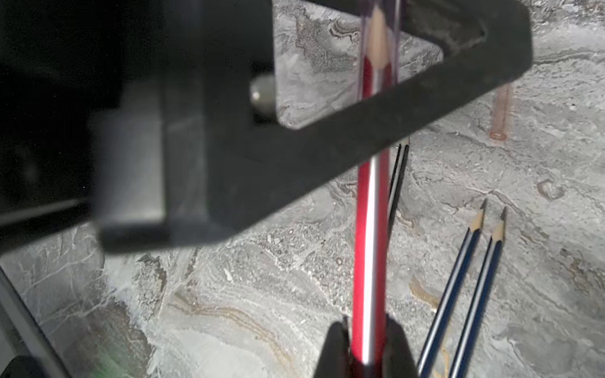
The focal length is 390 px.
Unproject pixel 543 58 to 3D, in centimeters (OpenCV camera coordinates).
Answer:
(16.3, -8.2, 23.1)

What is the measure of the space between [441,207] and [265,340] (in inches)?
5.36

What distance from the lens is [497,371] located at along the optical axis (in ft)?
0.63

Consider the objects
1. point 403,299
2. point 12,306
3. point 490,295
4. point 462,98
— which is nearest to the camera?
point 462,98

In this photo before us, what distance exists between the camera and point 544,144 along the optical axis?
21.2cm

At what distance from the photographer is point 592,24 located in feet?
0.72

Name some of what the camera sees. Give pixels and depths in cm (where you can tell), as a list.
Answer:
- red-and-white striped pencil (369, 220): 8.4 cm
- clear purple plastic cap (380, 23)

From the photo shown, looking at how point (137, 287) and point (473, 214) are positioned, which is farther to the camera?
point (137, 287)

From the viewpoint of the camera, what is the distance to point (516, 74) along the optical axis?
7.9cm

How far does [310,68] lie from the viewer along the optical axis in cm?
34.7

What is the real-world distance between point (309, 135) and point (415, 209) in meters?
0.20

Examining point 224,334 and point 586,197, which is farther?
point 224,334

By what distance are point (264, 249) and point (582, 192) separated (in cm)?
21.0

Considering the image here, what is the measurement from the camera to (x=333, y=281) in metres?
0.26

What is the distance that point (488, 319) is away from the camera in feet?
0.66

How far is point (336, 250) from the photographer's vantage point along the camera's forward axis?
26.5 centimetres

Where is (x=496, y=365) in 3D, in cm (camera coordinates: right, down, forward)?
(9.8, 8.2, 19.3)

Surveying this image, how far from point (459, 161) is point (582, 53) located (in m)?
0.10
